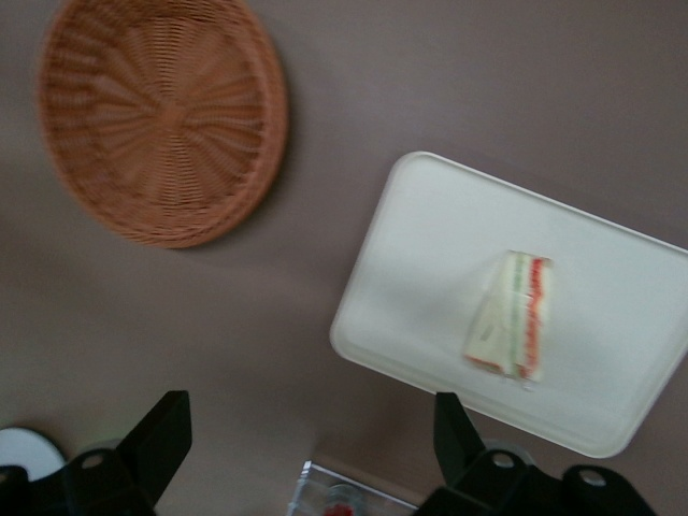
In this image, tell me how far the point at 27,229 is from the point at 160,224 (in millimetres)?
221

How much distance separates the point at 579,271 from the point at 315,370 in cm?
33.8

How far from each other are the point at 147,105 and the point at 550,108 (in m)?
0.455

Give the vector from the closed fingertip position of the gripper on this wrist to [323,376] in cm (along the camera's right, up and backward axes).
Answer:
(-1.9, -9.5, -37.8)

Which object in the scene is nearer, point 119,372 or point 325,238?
point 325,238

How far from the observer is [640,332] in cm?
47.2

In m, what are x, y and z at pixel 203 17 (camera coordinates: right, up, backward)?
(-0.156, 0.267, -0.450)

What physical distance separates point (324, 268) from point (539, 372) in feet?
0.942

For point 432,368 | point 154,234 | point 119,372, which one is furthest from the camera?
point 119,372

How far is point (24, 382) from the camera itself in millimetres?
611

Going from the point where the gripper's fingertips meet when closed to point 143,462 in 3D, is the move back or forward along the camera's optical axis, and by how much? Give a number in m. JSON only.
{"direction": "back", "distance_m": 0.049}

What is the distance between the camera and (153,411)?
130 mm

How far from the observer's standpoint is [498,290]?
0.486 metres

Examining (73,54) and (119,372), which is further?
(119,372)

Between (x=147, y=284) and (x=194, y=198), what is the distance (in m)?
0.141

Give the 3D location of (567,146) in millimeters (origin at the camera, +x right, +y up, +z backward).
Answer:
(236, 126, -445)

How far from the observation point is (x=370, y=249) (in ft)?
1.631

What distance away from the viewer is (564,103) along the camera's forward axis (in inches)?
17.22

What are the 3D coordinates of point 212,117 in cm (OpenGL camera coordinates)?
(-15.5, 16.8, -47.8)

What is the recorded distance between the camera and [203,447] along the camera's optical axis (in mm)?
590

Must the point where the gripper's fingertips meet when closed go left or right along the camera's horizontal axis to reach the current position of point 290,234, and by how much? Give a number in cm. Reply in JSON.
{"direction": "left", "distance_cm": 5.6}

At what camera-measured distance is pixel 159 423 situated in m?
0.123

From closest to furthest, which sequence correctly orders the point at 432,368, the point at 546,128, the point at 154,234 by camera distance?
the point at 546,128
the point at 154,234
the point at 432,368

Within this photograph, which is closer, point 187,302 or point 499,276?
point 499,276

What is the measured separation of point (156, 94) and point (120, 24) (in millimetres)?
79

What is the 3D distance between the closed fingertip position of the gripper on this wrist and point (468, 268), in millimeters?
360

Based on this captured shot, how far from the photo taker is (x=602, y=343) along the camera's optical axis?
1.575 feet
